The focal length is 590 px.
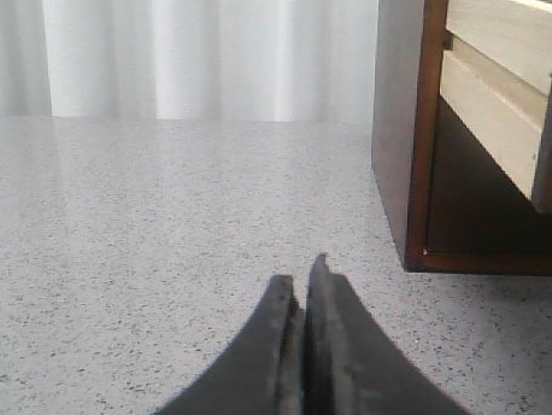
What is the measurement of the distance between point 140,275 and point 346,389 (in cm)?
30.8

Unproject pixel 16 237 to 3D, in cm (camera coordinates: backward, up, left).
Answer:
(-42.7, -2.0, 18.0)

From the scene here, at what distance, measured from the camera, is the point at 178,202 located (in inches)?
19.52

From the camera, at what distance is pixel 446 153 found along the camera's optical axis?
34.6 cm

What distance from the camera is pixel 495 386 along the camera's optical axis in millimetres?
268

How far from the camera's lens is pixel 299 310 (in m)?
0.121

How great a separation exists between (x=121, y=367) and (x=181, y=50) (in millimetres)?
525

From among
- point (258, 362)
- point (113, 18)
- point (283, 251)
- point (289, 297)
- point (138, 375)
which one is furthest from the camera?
point (113, 18)

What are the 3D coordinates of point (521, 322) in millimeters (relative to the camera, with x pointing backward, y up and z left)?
(-317, -62, -133)

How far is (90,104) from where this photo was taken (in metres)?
0.771

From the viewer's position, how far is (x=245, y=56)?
2.409 feet

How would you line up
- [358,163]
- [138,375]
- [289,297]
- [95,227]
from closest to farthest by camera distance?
[289,297] → [138,375] → [95,227] → [358,163]

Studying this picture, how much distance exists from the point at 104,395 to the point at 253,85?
0.539 m

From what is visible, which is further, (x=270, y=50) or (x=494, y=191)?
(x=270, y=50)

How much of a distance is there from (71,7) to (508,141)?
2.099ft

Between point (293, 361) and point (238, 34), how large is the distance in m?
0.671

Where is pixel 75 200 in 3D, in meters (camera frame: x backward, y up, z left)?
(-0.499, 0.006, 0.164)

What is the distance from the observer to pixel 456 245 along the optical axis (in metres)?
0.365

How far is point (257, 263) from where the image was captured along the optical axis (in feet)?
1.269

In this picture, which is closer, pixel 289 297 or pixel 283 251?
pixel 289 297

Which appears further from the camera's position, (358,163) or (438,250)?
(358,163)

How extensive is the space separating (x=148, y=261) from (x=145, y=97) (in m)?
0.420

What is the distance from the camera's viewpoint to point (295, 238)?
42.4 centimetres
